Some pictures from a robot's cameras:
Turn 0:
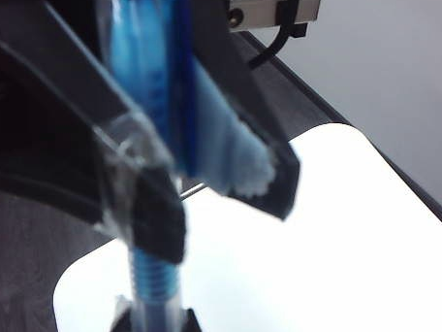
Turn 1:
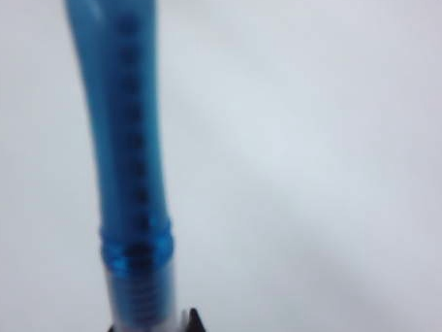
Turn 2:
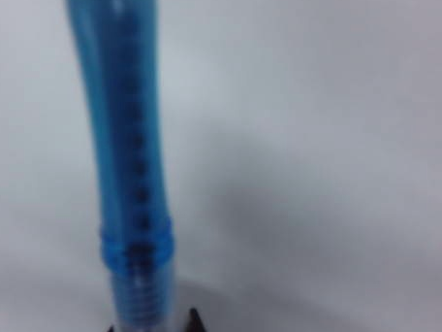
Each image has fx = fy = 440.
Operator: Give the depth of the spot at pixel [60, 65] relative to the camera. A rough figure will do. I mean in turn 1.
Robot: 39 centimeters
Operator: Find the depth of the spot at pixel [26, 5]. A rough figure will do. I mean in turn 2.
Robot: 10 centimeters
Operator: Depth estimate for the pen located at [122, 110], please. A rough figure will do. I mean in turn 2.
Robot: 11 centimeters
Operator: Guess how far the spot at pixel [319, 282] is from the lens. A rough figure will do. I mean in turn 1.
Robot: 31 centimeters
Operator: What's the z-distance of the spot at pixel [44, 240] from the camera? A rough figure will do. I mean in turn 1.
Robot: 35 centimeters
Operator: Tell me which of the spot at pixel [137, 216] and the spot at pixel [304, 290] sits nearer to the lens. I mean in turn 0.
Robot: the spot at pixel [137, 216]
